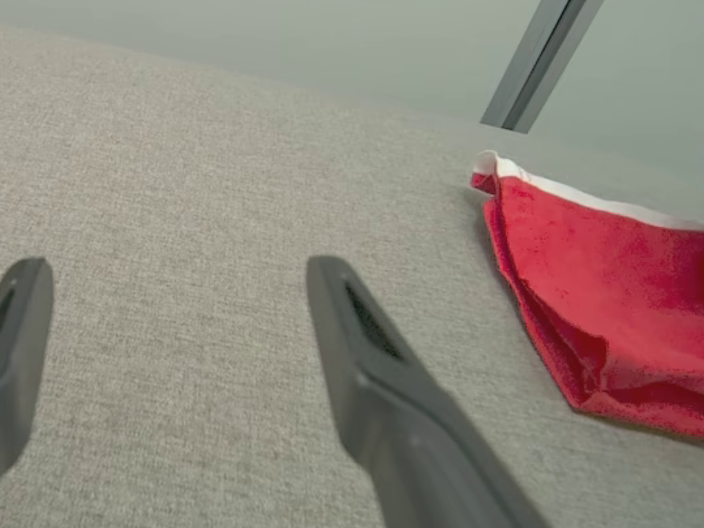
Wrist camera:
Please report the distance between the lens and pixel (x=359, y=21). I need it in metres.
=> The camera is 0.706 m from pixel (x=359, y=21).
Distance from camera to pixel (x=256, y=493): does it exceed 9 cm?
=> Yes
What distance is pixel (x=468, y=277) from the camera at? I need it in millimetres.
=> Looks like 305 mm.
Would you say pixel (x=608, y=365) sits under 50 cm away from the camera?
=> Yes
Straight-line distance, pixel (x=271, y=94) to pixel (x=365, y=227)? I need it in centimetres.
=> Around 16.9 cm.
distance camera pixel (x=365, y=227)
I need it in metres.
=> Roughly 0.311 m from the viewpoint.
